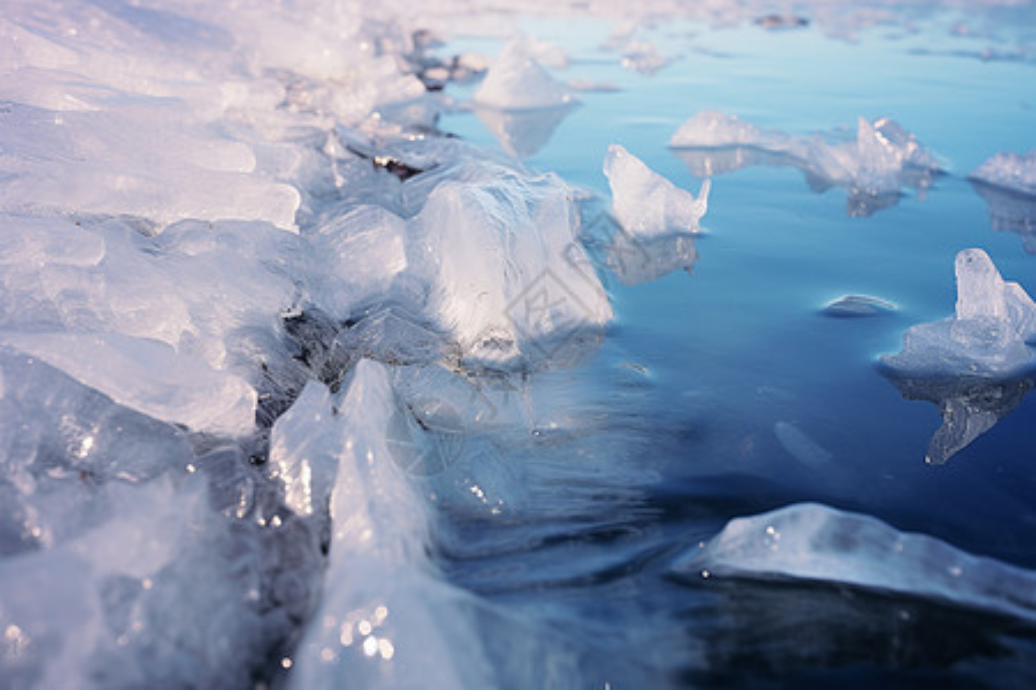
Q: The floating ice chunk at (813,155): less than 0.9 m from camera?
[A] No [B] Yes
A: A
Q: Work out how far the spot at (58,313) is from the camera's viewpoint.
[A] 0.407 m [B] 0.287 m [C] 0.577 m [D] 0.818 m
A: D
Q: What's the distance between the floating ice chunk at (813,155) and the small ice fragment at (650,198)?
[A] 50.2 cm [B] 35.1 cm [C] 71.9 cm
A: B
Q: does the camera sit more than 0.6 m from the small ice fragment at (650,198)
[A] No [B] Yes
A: B
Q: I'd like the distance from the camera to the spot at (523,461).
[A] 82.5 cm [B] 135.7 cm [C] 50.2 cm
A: A
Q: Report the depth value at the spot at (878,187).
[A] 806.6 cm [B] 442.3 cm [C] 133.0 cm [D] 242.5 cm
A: C
